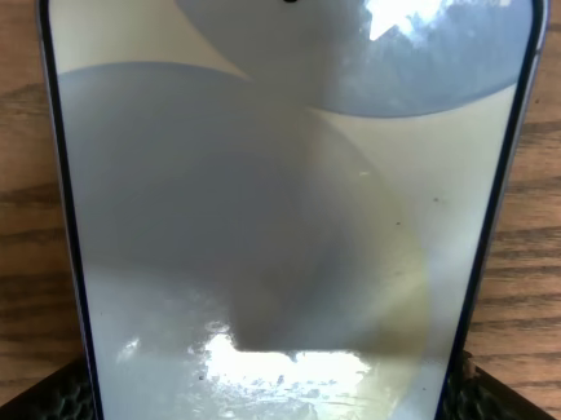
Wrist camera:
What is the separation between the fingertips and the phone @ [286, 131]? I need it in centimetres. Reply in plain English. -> The phone @ [286, 131] sits 5.8 centimetres from the gripper's fingertips.
